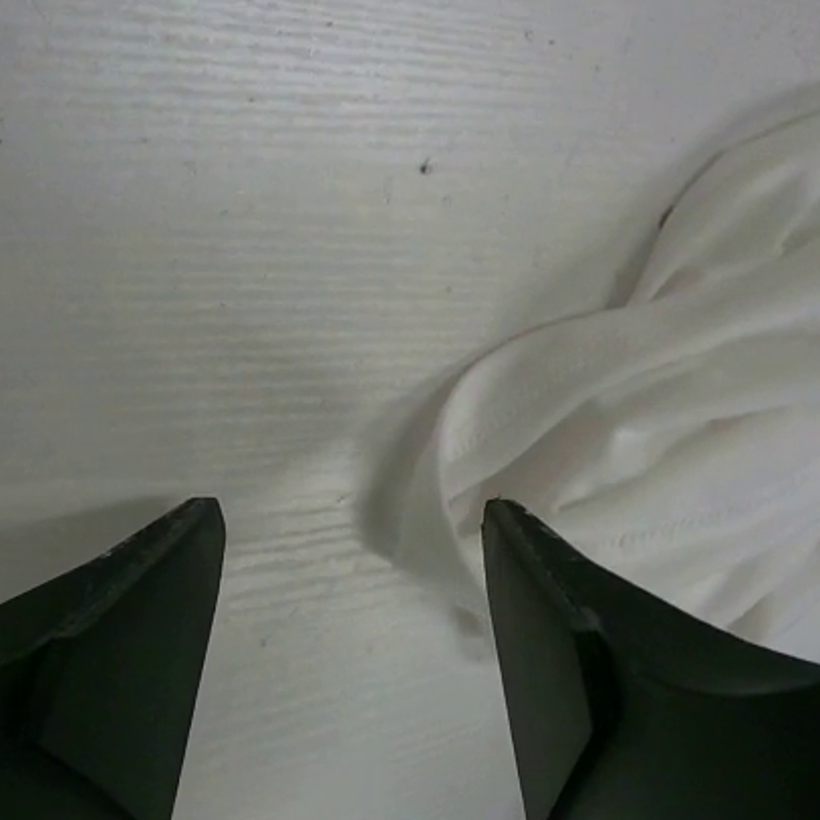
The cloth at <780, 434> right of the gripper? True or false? True.
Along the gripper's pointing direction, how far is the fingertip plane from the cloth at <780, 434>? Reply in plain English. The cloth at <780, 434>: 0.065 m.
